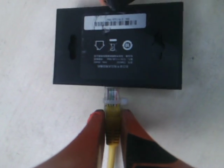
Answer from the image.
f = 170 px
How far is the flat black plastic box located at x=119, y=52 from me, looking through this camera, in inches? 4.2 in
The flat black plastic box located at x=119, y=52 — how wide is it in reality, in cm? 4.7 cm
